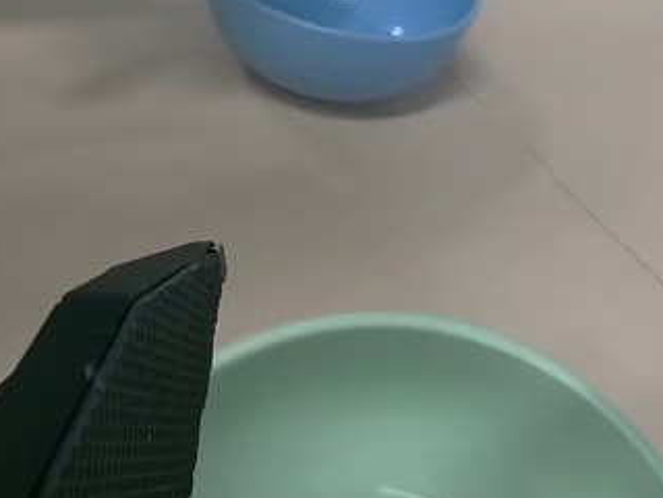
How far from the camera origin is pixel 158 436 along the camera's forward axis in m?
0.082

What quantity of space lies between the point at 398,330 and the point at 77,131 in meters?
0.183

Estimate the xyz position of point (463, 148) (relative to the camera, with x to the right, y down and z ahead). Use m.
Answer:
(0.060, -0.046, 0.368)

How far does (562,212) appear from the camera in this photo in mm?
352

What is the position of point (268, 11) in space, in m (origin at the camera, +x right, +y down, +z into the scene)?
(-0.025, -0.093, 0.318)

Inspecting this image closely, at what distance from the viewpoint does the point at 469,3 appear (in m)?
0.379

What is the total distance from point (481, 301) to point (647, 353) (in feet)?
0.215

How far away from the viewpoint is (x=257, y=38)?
33.3cm

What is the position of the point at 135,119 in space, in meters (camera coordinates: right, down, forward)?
(-0.078, -0.052, 0.333)

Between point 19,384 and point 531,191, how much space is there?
12.26 inches

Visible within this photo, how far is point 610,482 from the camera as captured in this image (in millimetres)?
191

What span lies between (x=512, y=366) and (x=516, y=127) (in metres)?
0.219

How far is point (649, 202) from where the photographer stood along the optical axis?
1.220 ft

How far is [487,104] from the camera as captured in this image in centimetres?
39.7

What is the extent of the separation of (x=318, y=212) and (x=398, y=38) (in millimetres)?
76

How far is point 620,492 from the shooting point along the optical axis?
0.189m

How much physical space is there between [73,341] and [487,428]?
0.492 feet

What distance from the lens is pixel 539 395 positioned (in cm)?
19.6
